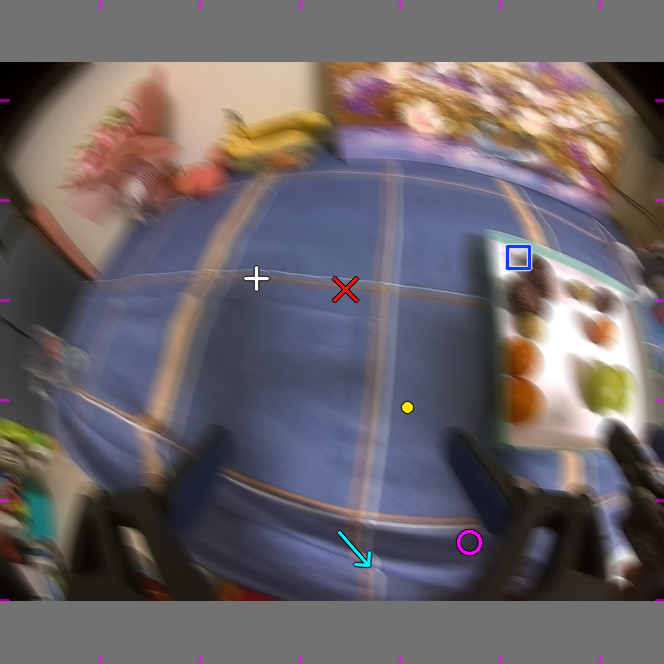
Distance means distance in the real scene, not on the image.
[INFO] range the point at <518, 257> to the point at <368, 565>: 34.5 centimetres
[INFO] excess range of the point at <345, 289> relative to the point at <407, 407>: 5.1 centimetres
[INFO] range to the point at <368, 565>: 13.3 centimetres
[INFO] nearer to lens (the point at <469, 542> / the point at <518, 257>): The point at <469, 542>
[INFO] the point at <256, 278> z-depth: 26.8 centimetres
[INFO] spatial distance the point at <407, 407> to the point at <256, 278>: 20.7 centimetres
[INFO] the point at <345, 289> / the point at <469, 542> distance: 25.8 centimetres
